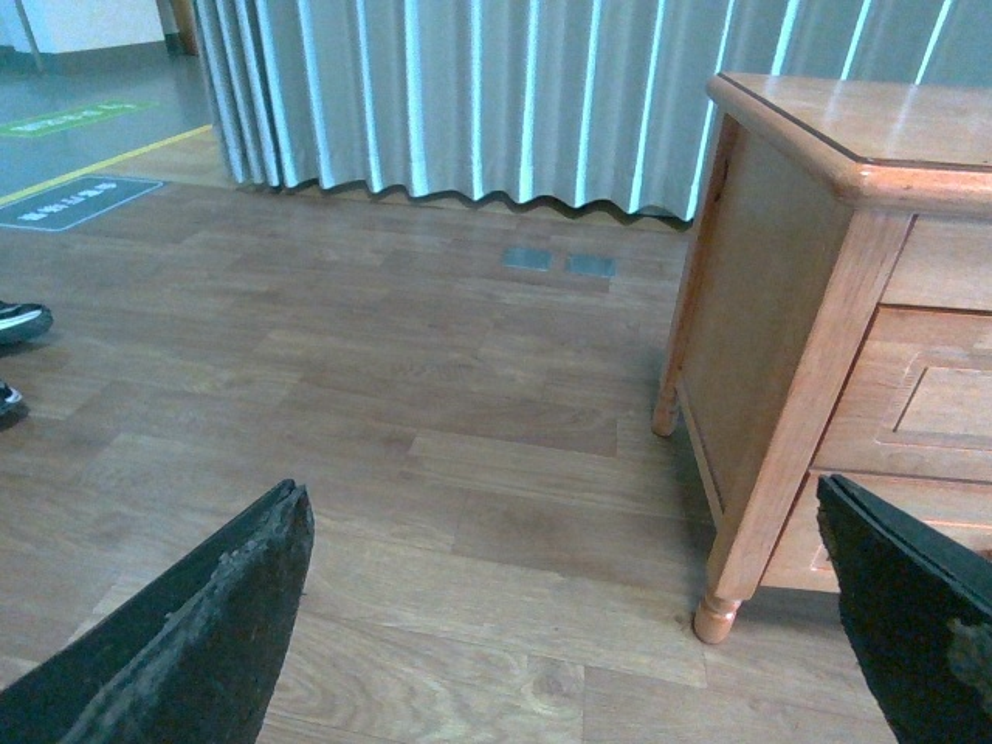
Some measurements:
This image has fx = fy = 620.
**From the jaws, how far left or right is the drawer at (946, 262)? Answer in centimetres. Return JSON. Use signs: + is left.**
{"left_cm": -29}

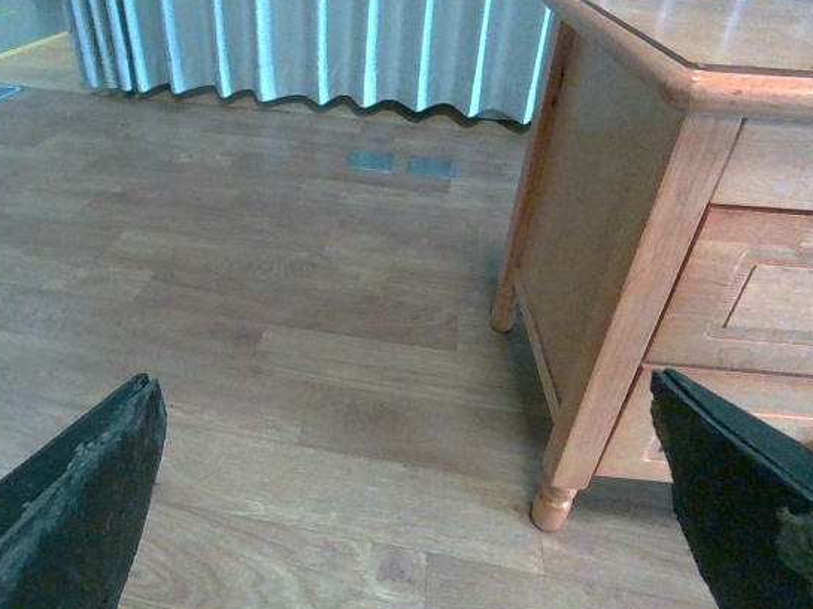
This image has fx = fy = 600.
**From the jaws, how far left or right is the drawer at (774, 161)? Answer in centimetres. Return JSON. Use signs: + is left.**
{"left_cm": -29}

